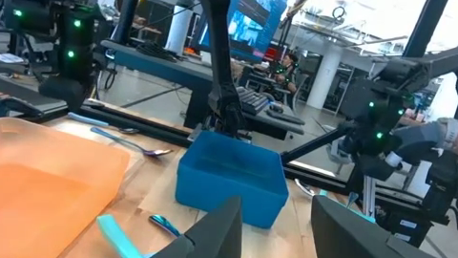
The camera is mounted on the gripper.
forward reach from the gripper tips to the orange tray at [19, 183] = 0.279 m
the orange tray at [19, 183] side-to-side offset from the fingertips = Left: 0.324 m
